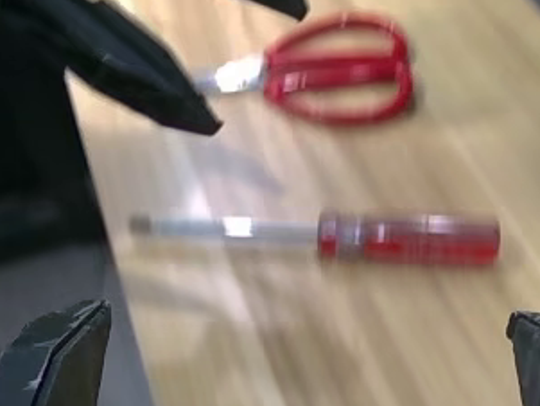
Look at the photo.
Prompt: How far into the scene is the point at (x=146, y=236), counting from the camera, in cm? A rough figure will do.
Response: Somewhere near 37 cm.

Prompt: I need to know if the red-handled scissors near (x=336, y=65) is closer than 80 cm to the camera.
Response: yes

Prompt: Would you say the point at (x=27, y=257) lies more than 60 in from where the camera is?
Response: no

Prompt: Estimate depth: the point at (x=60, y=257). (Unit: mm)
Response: Maybe 1161 mm.

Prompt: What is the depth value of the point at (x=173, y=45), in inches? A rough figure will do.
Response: It's roughly 18 in from the lens.

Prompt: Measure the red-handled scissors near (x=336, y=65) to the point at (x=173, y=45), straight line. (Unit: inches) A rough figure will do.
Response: Roughly 4 in.

